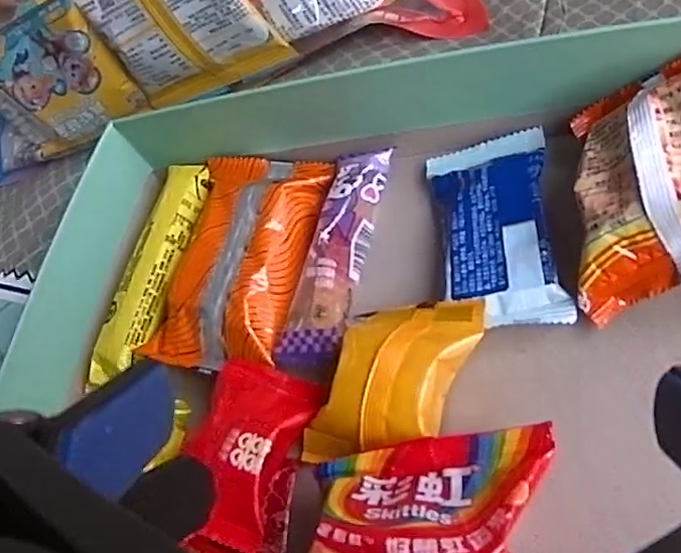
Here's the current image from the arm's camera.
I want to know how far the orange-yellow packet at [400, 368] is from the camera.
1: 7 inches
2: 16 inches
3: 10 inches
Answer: 3: 10 inches
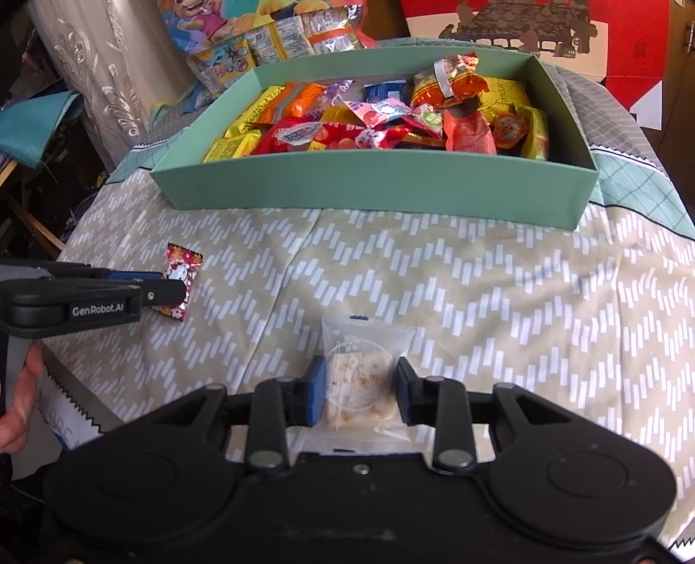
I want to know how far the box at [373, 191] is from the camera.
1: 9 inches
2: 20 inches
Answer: 1: 9 inches
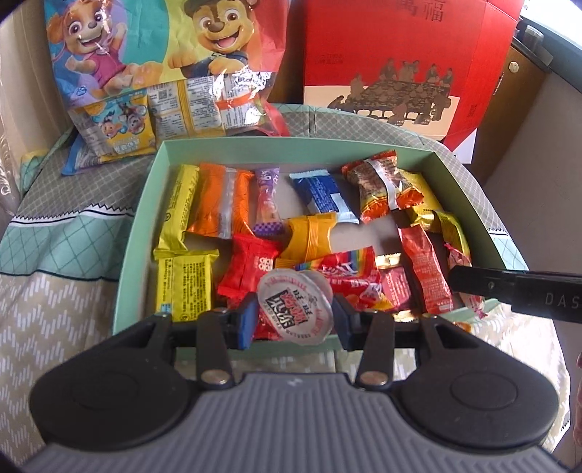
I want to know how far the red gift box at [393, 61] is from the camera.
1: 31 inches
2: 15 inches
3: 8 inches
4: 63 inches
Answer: 2: 15 inches
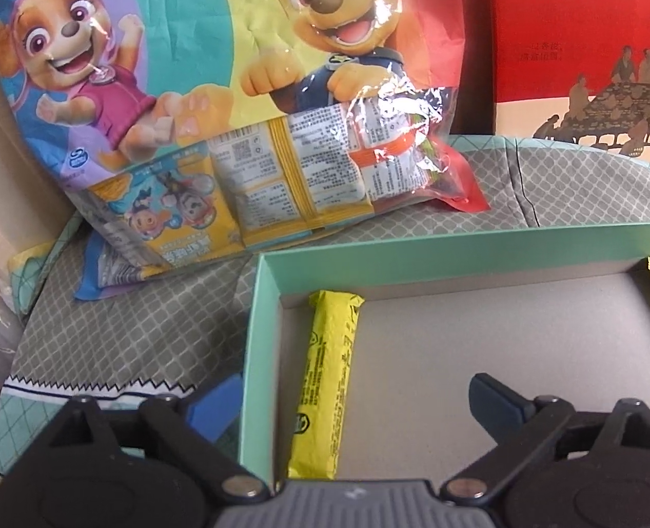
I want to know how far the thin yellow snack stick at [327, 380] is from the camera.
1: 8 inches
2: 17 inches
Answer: 1: 8 inches
